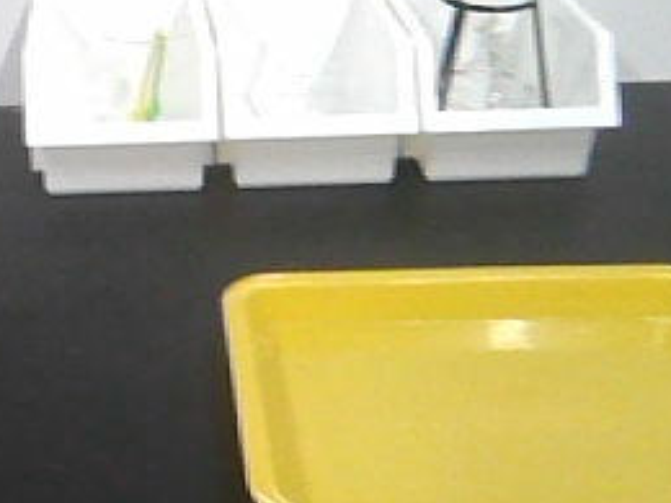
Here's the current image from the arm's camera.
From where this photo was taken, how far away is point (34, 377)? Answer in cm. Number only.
79.8
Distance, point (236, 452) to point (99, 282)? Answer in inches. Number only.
9.0
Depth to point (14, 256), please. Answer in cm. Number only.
94.0
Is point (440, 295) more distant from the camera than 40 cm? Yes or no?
Yes.
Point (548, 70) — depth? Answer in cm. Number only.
115.6
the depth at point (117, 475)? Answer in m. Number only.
0.712
